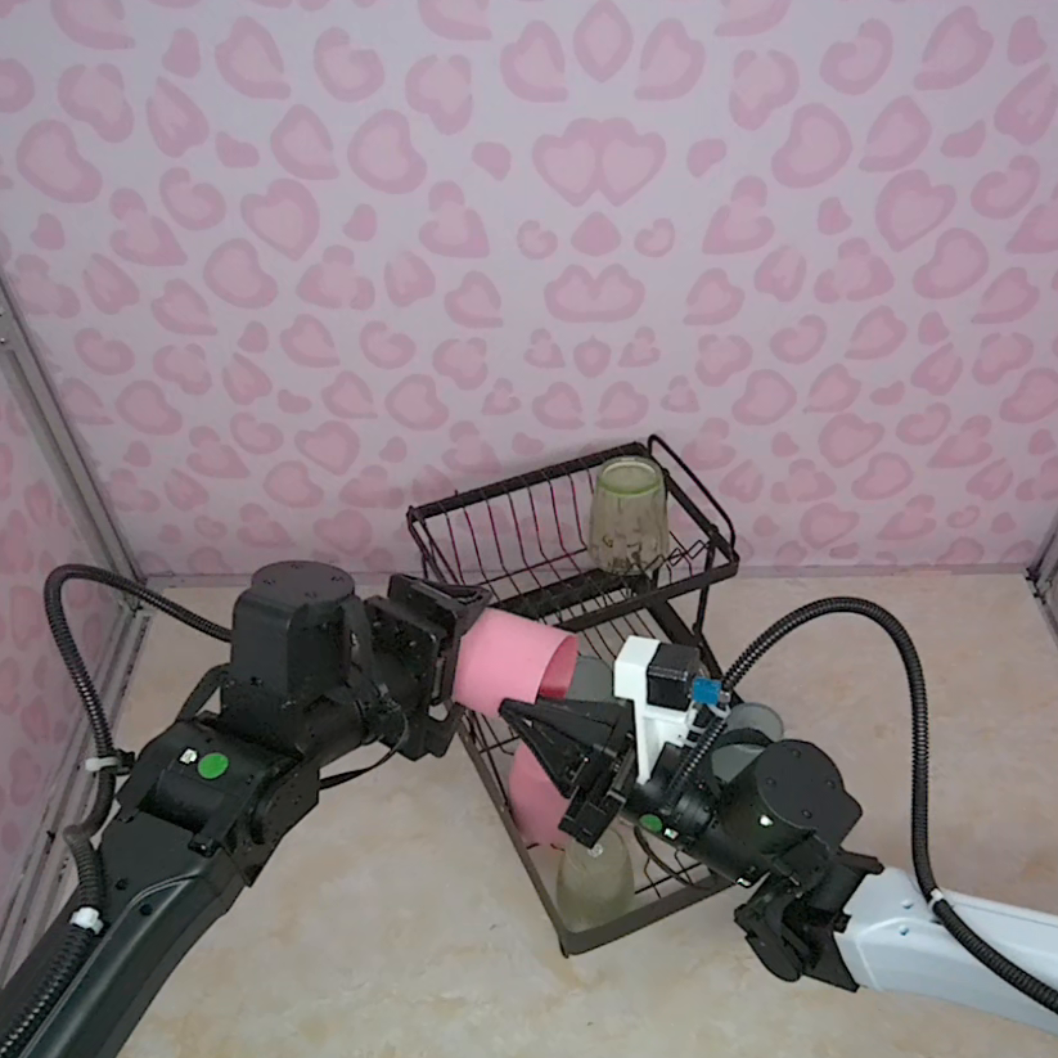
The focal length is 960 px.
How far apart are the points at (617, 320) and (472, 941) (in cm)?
64.5
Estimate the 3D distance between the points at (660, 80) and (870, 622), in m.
0.54
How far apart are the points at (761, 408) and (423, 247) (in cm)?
40.9
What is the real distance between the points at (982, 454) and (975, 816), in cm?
42.9
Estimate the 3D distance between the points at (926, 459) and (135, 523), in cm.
96.4
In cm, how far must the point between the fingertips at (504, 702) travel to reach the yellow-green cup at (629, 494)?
33.2
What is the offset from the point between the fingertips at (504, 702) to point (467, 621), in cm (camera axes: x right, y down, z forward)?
-2.4, -5.5, -2.2
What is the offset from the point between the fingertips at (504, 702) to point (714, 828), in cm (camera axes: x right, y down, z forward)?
13.7, 8.0, -3.4
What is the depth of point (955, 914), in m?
0.55
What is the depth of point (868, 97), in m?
0.84
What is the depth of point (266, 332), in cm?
100.6
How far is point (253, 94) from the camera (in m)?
0.84
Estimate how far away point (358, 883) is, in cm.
96.4
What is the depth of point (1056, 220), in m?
0.92
